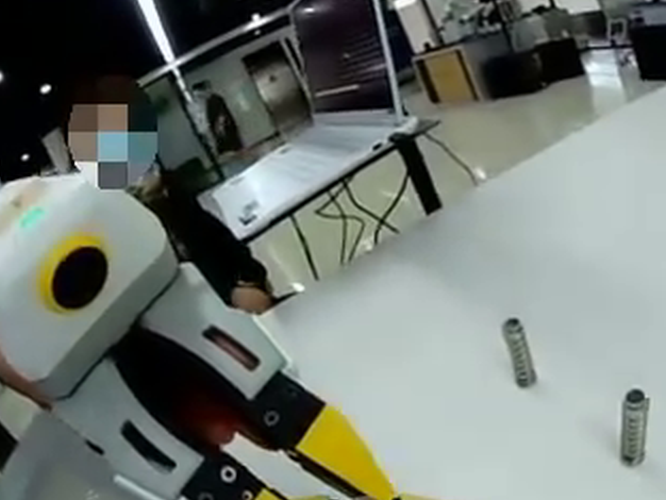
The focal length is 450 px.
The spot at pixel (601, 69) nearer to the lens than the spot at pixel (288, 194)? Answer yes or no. no
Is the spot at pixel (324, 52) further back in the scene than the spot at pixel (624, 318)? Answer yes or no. yes
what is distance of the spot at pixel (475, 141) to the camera ~348.1 centimetres
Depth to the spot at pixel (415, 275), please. ~52.3 centimetres
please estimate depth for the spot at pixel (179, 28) ~490.8 centimetres
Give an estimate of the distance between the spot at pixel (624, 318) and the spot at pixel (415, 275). ~25.7 centimetres
